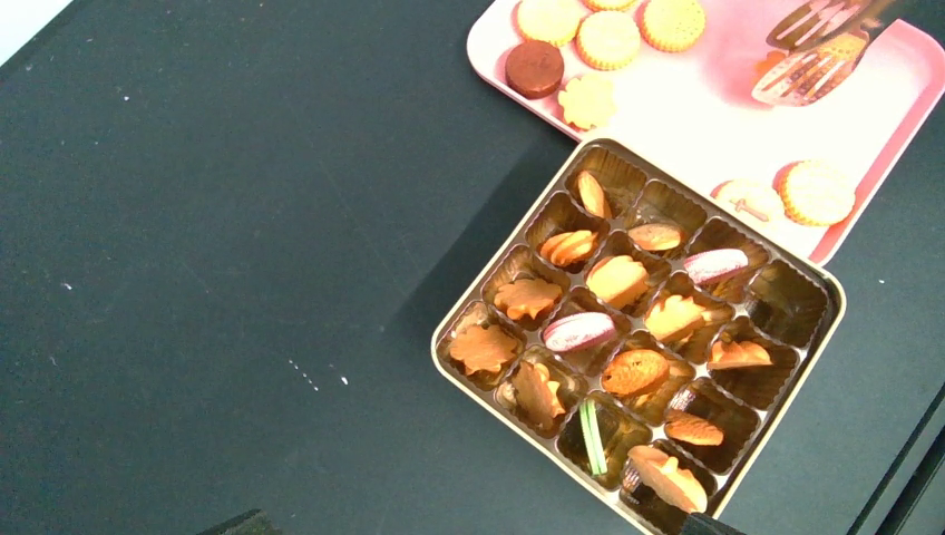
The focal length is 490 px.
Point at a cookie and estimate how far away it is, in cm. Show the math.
Location: (619, 279)
Edges: (599, 300), (638, 261)
Apparent size = √((638 − 599)² + (300 − 261)²) = 55 px
Physical size ≈ 3.4 cm
Distance = focal length × physical size / apparent size = 490 × 3.4 / 55 = 30.3 cm
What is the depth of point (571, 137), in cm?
36.2
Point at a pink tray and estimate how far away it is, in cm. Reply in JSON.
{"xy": [691, 112], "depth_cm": 35.9}
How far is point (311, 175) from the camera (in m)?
0.369
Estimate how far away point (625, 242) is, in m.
0.297
